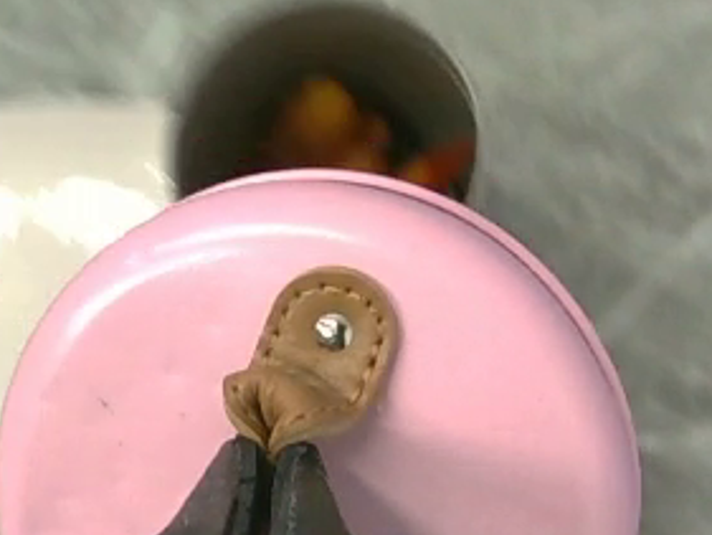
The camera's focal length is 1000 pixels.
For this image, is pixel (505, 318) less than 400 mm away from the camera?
Yes
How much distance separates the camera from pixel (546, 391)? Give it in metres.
Depth: 0.148 m.
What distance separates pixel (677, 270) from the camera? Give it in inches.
Pixel (677, 270) sits about 18.2 in away.
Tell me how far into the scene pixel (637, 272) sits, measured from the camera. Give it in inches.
About 18.3 in from the camera.
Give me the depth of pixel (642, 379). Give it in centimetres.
Close to 45.6 cm.
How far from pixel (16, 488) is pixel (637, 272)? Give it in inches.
Looks like 14.1 in.
